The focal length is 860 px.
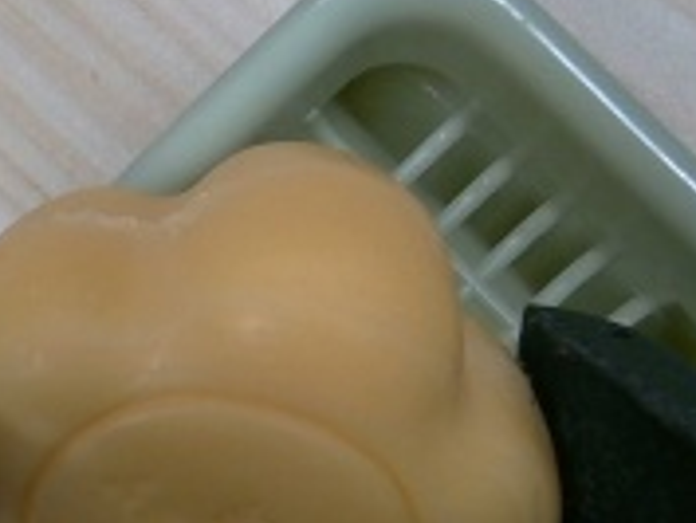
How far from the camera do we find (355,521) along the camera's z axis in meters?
0.072

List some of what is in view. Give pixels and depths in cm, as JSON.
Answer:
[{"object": "pale green soap dish", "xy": [591, 112], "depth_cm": 11.4}, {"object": "orange flower-shaped soap bar", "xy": [245, 426], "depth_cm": 6.9}]

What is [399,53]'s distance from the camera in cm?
11.9

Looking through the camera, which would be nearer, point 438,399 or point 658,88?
point 438,399

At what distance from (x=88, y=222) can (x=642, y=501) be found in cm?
5.6

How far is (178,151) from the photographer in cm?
11.0

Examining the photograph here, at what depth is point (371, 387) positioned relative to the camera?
0.231 feet

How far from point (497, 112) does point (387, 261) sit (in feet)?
0.171

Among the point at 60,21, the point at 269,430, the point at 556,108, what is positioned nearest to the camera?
the point at 269,430

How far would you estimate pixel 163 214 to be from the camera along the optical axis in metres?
0.081

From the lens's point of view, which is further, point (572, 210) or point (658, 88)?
point (658, 88)

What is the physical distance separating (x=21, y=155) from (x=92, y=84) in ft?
0.055

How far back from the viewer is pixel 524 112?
0.387 ft

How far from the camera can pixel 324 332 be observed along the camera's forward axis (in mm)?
70

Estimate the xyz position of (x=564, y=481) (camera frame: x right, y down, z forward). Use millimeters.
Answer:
(21, 22, 92)

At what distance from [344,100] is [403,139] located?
10mm

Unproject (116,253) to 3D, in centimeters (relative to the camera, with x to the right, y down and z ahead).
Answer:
(-2.1, -0.1, 7.6)

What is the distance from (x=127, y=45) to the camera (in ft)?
0.457
